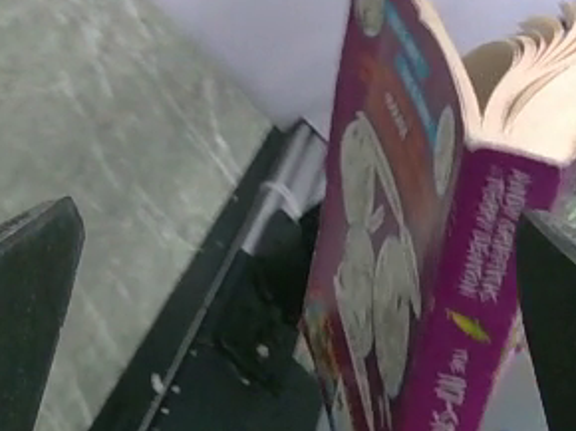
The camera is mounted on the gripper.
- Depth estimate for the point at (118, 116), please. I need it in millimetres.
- 678 millimetres from the camera.
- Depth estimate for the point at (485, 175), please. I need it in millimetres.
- 177 millimetres from the camera.
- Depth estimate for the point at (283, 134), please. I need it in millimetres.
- 890 millimetres from the camera.
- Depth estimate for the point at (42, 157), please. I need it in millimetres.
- 583 millimetres from the camera.
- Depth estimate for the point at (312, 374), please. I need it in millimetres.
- 669 millimetres from the camera.
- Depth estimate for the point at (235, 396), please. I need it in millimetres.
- 592 millimetres from the camera.
